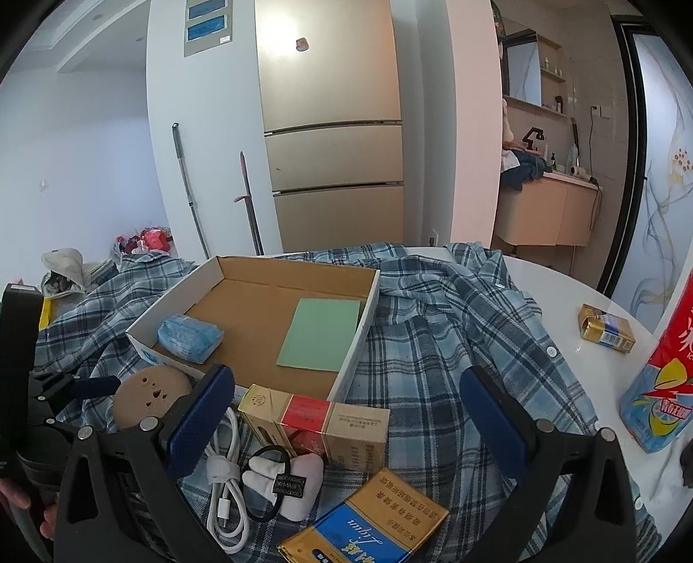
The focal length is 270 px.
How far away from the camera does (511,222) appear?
3.828 ft

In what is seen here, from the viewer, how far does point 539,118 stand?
3.842 feet

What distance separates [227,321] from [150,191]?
3.442 m

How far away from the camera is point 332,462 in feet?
0.486

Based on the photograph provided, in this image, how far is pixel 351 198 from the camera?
102.2 cm

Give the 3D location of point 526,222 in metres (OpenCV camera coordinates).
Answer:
(0.936, -0.310, 1.144)

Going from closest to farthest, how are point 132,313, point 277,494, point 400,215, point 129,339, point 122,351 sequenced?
point 277,494 → point 129,339 → point 122,351 → point 132,313 → point 400,215

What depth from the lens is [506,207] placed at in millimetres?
1156

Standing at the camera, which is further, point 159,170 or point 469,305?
point 159,170

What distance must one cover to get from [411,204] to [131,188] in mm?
3059

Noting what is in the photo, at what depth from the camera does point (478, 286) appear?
0.259 metres

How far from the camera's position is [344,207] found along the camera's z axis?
1.040m

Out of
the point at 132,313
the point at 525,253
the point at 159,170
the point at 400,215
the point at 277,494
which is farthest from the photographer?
the point at 525,253

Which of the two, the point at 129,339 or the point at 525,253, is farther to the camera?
the point at 525,253

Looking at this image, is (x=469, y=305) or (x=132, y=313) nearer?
(x=469, y=305)

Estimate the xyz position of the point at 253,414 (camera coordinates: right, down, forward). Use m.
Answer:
(-0.054, 0.077, 0.136)

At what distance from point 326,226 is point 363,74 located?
63.5cm

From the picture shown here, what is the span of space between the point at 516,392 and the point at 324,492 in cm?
15.9

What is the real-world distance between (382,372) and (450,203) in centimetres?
112.8

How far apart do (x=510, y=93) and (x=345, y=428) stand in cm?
201.7

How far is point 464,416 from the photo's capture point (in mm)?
171

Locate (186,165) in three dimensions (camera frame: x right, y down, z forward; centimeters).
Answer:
(-100.2, -73.5, 135.5)

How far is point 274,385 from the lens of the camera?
0.714ft
